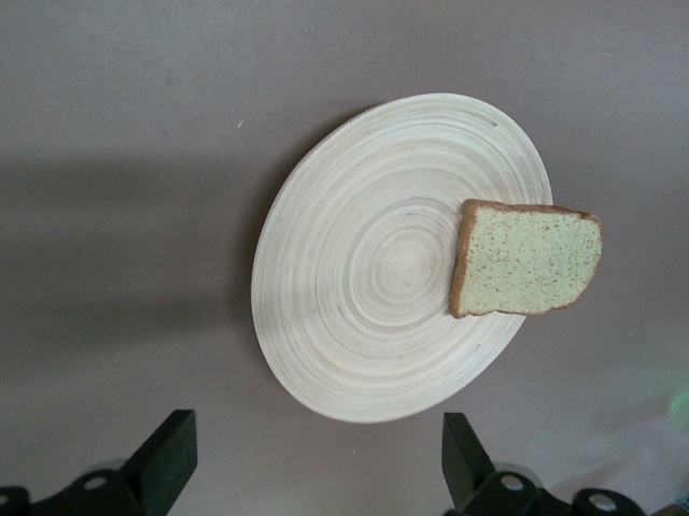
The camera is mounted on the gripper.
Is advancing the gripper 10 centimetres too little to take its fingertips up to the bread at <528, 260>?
yes

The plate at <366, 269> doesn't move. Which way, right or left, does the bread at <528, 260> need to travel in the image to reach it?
left

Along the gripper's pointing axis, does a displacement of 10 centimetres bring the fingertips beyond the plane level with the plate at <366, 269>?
no

